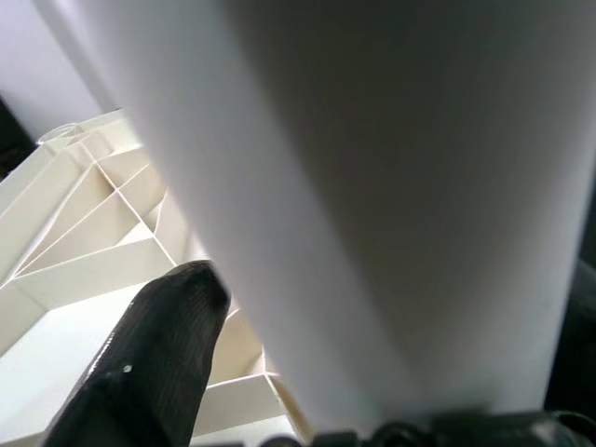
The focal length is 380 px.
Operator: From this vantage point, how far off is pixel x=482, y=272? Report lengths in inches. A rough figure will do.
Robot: Roughly 3 in from the viewpoint.
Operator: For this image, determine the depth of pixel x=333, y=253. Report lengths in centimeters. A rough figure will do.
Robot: Pixel x=333, y=253 sits about 7 cm away.
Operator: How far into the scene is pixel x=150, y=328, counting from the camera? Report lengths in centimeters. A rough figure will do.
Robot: Somewhere near 7 cm.
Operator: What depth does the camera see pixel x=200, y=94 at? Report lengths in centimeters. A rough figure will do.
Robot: Pixel x=200, y=94 sits about 7 cm away.
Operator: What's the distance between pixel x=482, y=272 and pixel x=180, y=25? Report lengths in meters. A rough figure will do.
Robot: 0.07 m or so.
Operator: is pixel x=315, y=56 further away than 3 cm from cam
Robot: yes
